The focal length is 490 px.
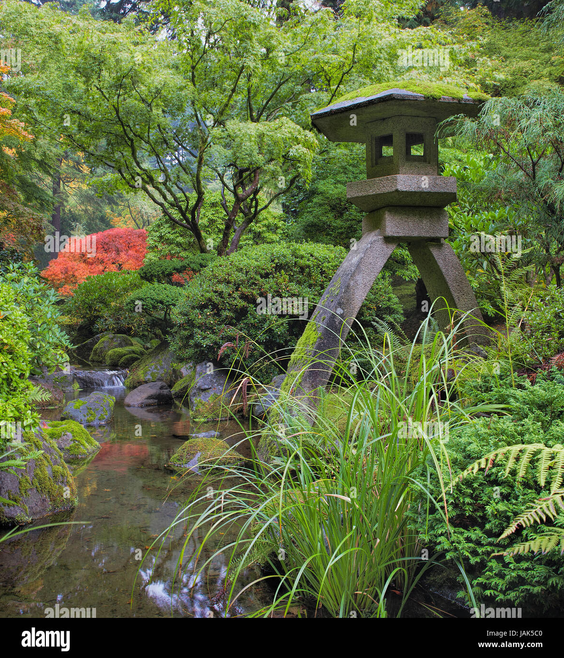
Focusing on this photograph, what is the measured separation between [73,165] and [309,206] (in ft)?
67.4

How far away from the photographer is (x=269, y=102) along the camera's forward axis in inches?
435

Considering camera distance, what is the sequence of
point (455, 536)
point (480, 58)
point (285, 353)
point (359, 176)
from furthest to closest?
point (480, 58) → point (359, 176) → point (285, 353) → point (455, 536)

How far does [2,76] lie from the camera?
9.77 m

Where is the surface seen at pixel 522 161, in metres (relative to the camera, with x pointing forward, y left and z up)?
(4.72, -2.33, 1.62)

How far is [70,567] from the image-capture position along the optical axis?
306cm

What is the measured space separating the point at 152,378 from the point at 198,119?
18.9 feet

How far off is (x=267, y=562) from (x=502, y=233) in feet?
13.8

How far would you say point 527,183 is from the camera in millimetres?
4606

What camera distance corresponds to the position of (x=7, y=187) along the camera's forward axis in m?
9.99

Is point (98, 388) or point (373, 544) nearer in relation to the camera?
point (373, 544)

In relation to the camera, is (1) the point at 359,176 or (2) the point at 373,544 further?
(1) the point at 359,176

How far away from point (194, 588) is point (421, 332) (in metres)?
5.29

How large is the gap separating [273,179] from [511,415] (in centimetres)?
877

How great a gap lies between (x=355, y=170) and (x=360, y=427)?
7.86 m

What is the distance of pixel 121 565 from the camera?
307cm

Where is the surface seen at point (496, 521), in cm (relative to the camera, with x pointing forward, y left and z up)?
(200, -88, -79)

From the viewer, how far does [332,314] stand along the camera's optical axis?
15.7 ft

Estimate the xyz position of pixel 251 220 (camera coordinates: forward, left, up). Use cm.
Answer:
(1182, 73, 262)

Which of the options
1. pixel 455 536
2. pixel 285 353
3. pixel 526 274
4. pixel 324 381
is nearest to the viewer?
pixel 455 536

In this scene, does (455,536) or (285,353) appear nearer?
(455,536)

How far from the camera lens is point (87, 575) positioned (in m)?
2.96

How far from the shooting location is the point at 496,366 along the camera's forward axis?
3.02 meters
